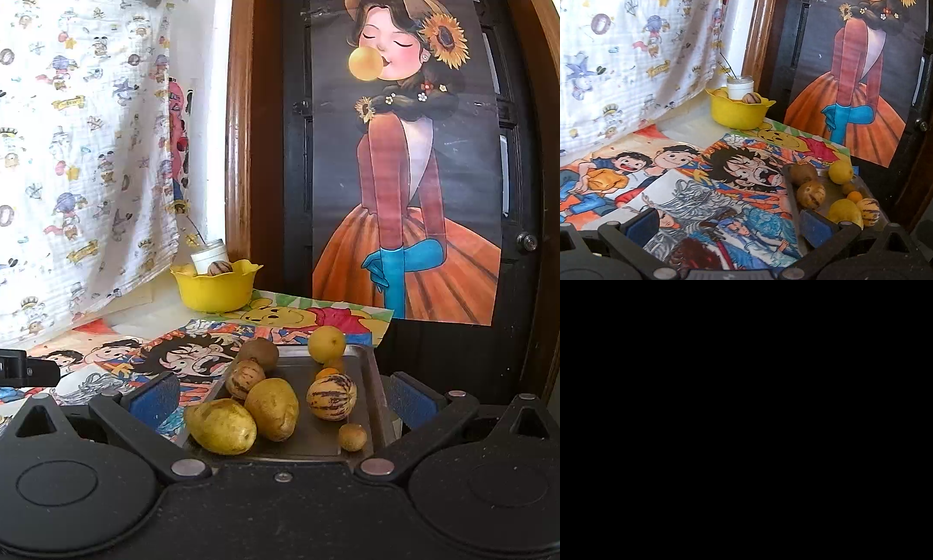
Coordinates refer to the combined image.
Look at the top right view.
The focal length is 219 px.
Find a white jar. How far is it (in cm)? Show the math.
Pixel: (740, 87)
Opposite edges: (726, 86), (753, 89)
Span in pixels = √((753 - 726)² + (89 - 86)²) = 27 px
Real span ≈ 7.7 cm
Distance from the camera = focal length · real span / span in pixels = 219 · 7.7 / 27 = 62.5 cm
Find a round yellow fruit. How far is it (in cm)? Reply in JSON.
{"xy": [841, 172], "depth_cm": 42.2}
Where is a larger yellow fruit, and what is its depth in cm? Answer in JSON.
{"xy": [844, 212], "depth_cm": 28.0}
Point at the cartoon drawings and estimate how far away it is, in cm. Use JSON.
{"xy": [674, 182], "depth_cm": 34.8}
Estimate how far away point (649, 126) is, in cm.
50.8
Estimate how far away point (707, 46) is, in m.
0.566
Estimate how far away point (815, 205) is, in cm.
34.0
